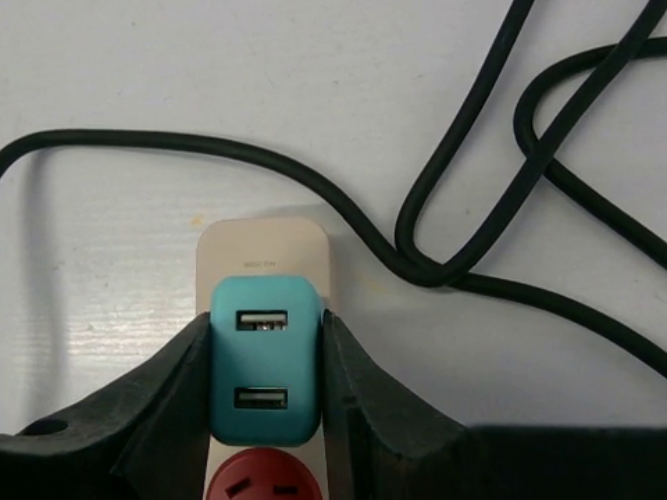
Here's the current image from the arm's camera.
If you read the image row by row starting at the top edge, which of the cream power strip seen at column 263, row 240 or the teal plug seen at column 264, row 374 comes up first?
The cream power strip

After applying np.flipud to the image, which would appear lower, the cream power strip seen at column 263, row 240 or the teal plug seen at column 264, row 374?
The cream power strip

